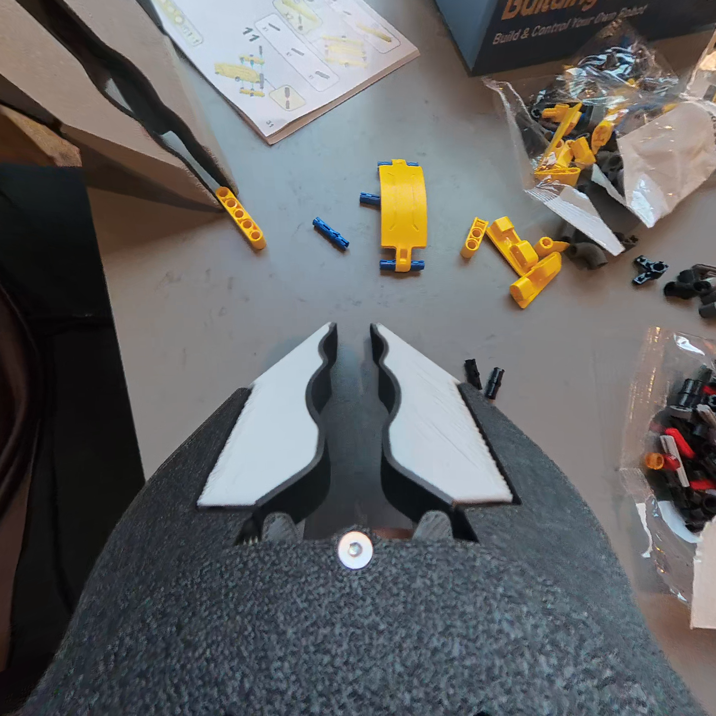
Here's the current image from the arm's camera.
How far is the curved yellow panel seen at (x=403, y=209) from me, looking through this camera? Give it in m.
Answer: 0.158 m
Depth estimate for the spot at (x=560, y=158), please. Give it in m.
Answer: 0.179 m
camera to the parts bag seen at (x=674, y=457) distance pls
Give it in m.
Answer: 0.141 m
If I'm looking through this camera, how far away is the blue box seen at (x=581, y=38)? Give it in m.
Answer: 0.200 m
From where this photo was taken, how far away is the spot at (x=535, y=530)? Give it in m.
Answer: 0.059 m
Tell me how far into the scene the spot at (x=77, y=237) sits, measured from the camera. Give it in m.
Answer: 0.273 m
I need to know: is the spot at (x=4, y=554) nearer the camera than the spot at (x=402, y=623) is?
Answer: no
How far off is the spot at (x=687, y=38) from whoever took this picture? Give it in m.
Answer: 0.221 m
